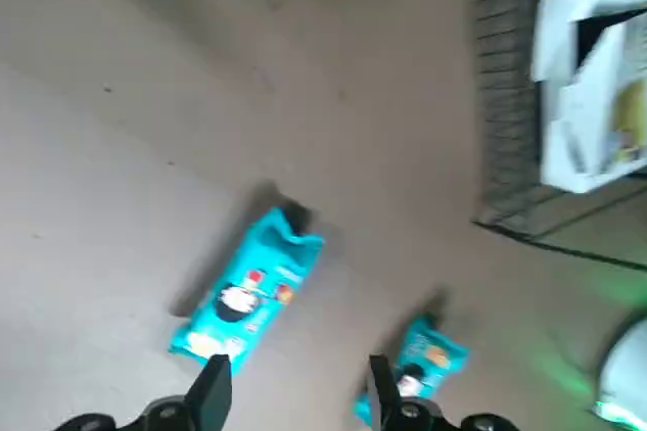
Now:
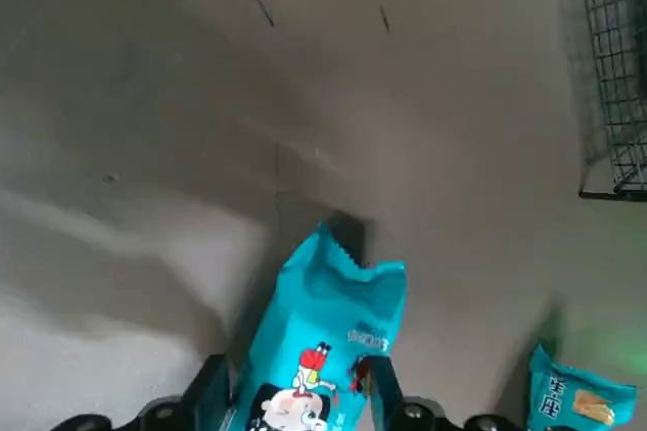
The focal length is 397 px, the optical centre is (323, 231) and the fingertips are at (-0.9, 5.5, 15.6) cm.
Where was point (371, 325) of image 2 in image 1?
[291, 267]
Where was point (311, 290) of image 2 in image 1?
[262, 240]
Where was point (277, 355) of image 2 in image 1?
[237, 269]
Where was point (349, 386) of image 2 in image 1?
[272, 296]
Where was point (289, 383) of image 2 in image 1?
[240, 284]
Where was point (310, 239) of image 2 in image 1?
[265, 214]
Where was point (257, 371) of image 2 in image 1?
[225, 274]
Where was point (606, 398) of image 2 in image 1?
[447, 353]
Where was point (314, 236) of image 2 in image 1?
[272, 212]
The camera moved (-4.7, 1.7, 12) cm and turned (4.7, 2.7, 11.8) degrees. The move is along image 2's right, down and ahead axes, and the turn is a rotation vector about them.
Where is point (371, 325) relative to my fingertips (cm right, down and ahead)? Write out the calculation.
In image 1: (291, 267)
Lens distortion: small
With the camera's turn undone = (291, 267) rotated by (-4.7, -2.7, -11.8) degrees = (283, 308)
Disparity in x = 283 - 371 = -88 px
Pixels from centre = 283 - 323 = -40 px
Depth = (focal length * move right - pixels from centre * move ahead) / disparity = (397 * (-4.7) - (-40) * 12) / (-88) = (-1865.9 - (-480)) / (-88) = -1385.9 / (-88) = 15.7 cm
Right of the camera = (x - centre x) * depth / focal length = (371 - 323) * 15.7 / 397 = 1.9 cm
Down from the camera = (y - centre y) * depth / focal length = (325 - 231) * 15.7 / 397 = 3.7 cm
Offset = (right, down, depth) - fingertips = (1.9, 3.7, 15.7) - (-0.9, 5.5, 15.6) = (2.8, -1.8, 0.1) cm
Is that point where the fingertips would close? maybe
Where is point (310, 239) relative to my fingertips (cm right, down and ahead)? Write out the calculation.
In image 1: (265, 214)
Lens distortion: small
With the camera's turn undone = (265, 214) rotated by (-4.7, -2.7, -11.8) degrees = (247, 261)
Disparity in x = 247 - 310 = -63 px
Pixels from centre = 247 - 323 = -76 px
Depth = (focal length * move right - pixels from centre * move ahead) / disparity = (397 * (-4.7) - (-76) * 12) / (-63) = (-1865.9 - (-912)) / (-63) = -953.9 / (-63) = 15.1 cm
Right of the camera = (x - centre x) * depth / focal length = (310 - 323) * 15.1 / 397 = -0.5 cm
Down from the camera = (y - centre y) * depth / focal length = (239 - 231) * 15.1 / 397 = 0.3 cm
Offset = (right, down, depth) - fingertips = (-0.5, 0.3, 15.1) - (-0.9, 5.5, 15.6) = (0.4, -5.2, -0.5) cm
Is that point where the fingertips would close? no
